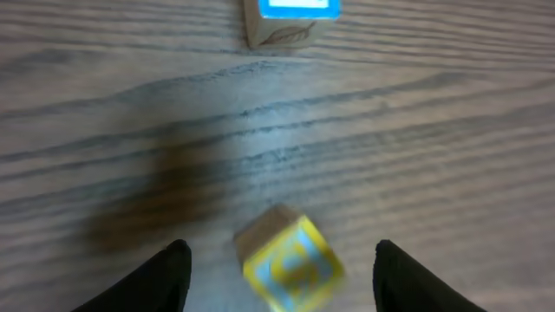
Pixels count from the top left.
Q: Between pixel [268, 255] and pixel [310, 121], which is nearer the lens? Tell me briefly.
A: I'd say pixel [268, 255].
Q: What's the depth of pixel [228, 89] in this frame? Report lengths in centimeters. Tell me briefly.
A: Maybe 12 centimetres.
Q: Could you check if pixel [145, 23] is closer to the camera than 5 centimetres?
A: no
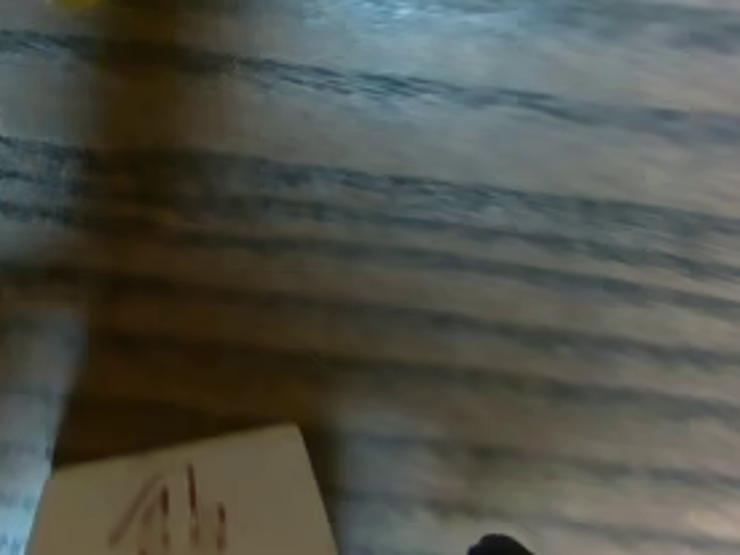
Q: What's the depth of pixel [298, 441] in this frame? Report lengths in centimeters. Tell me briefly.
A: Maybe 10 centimetres.
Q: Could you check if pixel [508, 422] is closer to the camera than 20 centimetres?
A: yes
